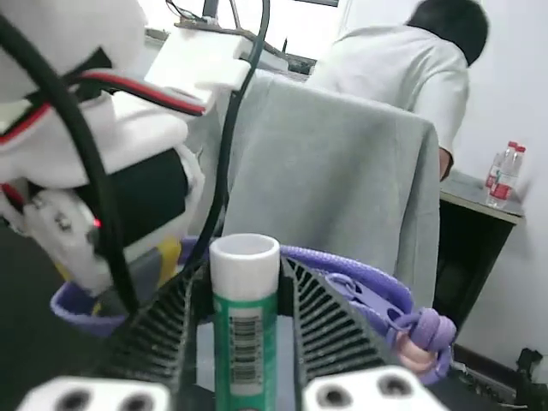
Operator: Find the real distance, not the image one, between point (361, 193) and point (248, 323). Tell me briefly.
Robot: 17.8 in
Operator: camera to point (329, 394) distance pls
Tell me briefly.
Robot: About 2.9 in from the camera.
Operator: Work out how far point (342, 22) is from the camera's viewpoint. Tell me briefly.
Robot: 70.3 in, roughly.
Operator: I'd like to know how much farther point (490, 66) is than point (400, 146) from where the camera is. Answer in a sentence.
Robot: Point (490, 66) sits 46.9 in further back.
Operator: Estimate the camera's range to point (248, 323). Answer in a sentence.
Robot: That's 4.6 in.
